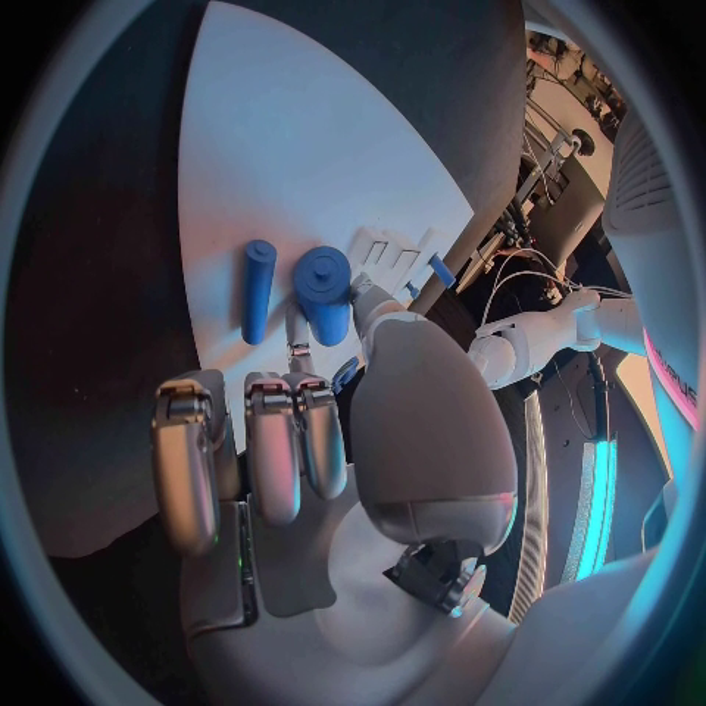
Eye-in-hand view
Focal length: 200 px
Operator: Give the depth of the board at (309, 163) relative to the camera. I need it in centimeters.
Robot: 7.1 centimeters
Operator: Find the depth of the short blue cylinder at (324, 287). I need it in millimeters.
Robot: 115 millimeters
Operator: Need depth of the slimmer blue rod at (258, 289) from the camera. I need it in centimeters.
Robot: 8.3 centimeters
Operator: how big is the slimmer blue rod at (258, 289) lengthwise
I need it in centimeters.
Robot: 4.9 centimeters
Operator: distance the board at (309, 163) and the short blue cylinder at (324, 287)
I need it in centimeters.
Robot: 5.6 centimeters
